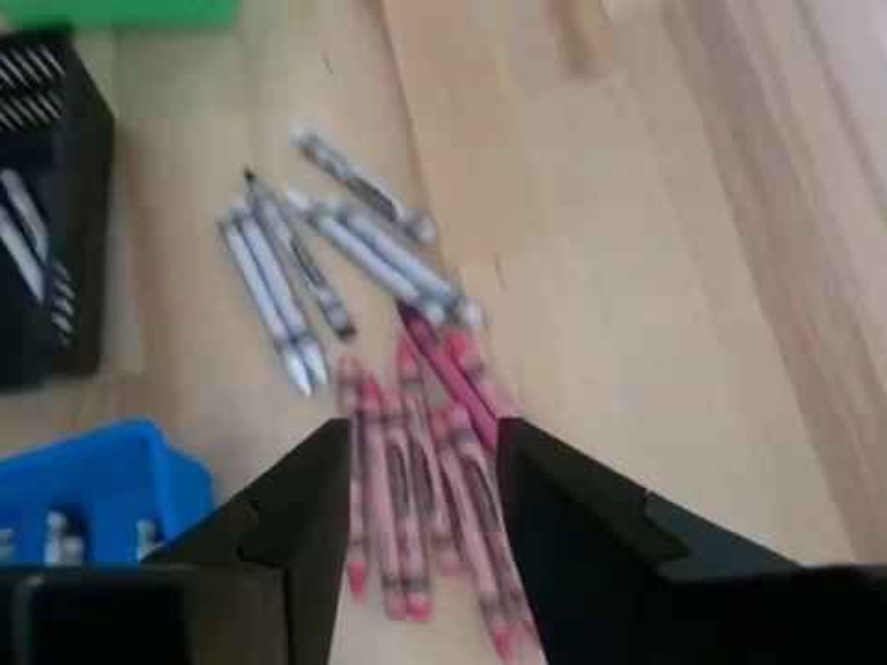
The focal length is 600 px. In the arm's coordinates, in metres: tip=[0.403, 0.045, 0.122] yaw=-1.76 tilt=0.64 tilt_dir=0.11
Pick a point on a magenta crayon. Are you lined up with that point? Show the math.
Magenta crayon: pixel (383, 525)
Going straight down, the gripper lands at: (469, 464)
Offset right in the picture ~ -0.032 m
Offset up in the picture ~ -0.022 m
Picture right, in the arm's axes = (cos(yaw), sin(yaw)) = (cos(-1.76), sin(-1.76)) = (-0.188, -0.982)
Picture up, in the arm's axes = (-sin(yaw), cos(yaw)) = (0.982, -0.188)
Move = offset right * picture right + offset up * picture up = -0.032 * (-0.188, -0.982) + (-0.022) * (0.982, -0.188) = (-0.016, 0.036) m
Goal = tip + move = (0.403, 0.045) + (-0.016, 0.036) = (0.387, 0.081) m
Length of the move = sqrt((-0.016)**2 + 0.036**2) = 0.039 m
Lined up (within 0.02 m)? 0.039 >= 0.02, so no
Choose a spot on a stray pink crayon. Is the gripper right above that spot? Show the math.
Stray pink crayon: pixel (424, 455)
Going straight down, the gripper lands at: (469, 464)
Offset right in the picture ~ -0.017 m
Offset up in the picture ~ 0.003 m
Picture right, in the arm's axes = (cos(yaw), sin(yaw)) = (cos(-1.76), sin(-1.76)) = (-0.188, -0.982)
Picture up, in the arm's axes = (-sin(yaw), cos(yaw)) = (0.982, -0.188)
Move = offset right * picture right + offset up * picture up = -0.017 * (-0.188, -0.982) + 0.003 * (0.982, -0.188) = (0.006, 0.016) m
Goal = tip + move = (0.403, 0.045) + (0.006, 0.016) = (0.409, 0.061) m
Length of the move = sqrt(0.006**2 + 0.016**2) = 0.017 m
Lined up (within 0.02 m)? 0.017 < 0.02, so yes
